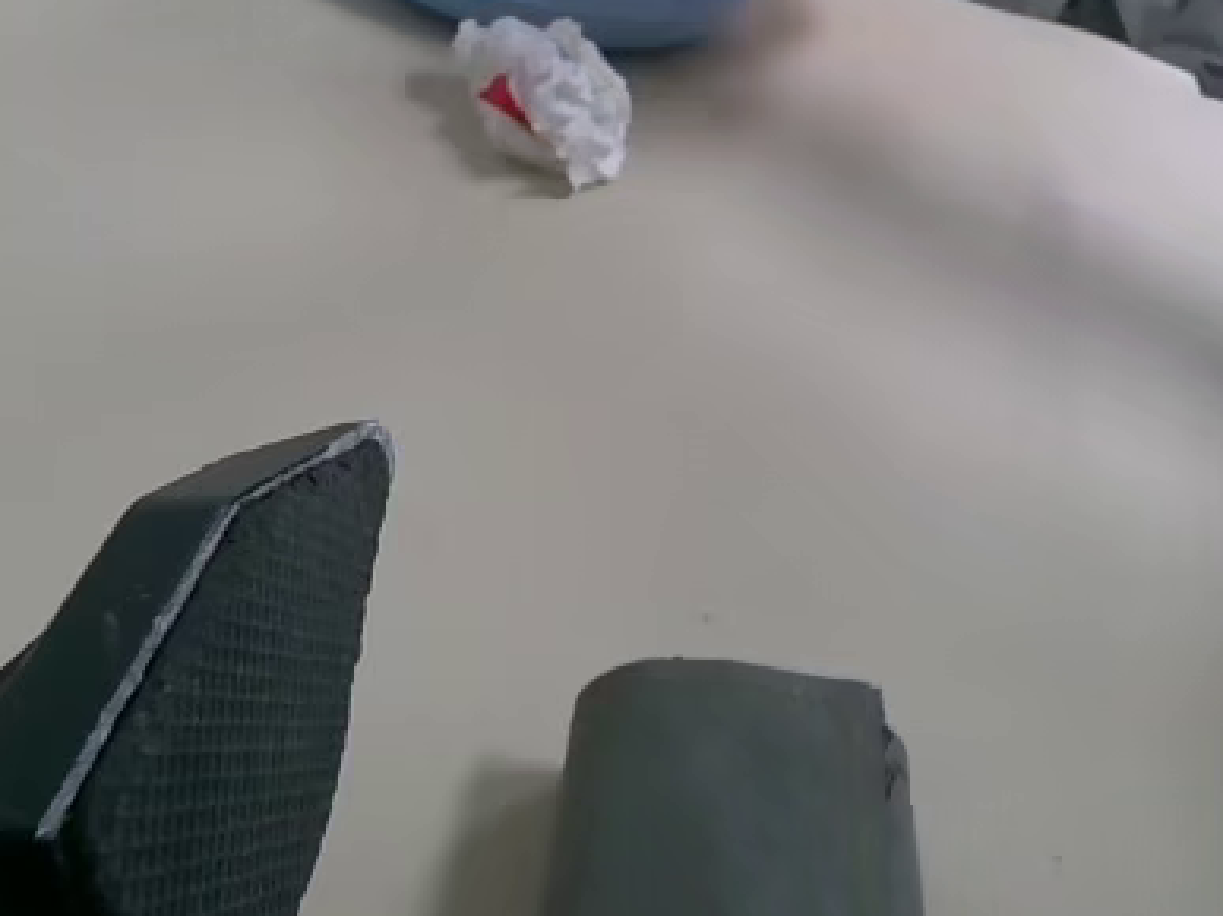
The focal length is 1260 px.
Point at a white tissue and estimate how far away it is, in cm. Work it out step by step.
Position in the image: (570, 99)
Endpoints: (521, 21), (585, 186)
Size in the image = sqrt((585 - 521)^2 + (186 - 21)^2) = 177 px
Real size: about 5.9 cm
Depth = focal length * real size / size in the image = 1260 * 5.9 / 177 = 42.0 cm
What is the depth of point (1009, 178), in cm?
49.6
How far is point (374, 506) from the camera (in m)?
0.10
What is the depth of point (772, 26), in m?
0.57
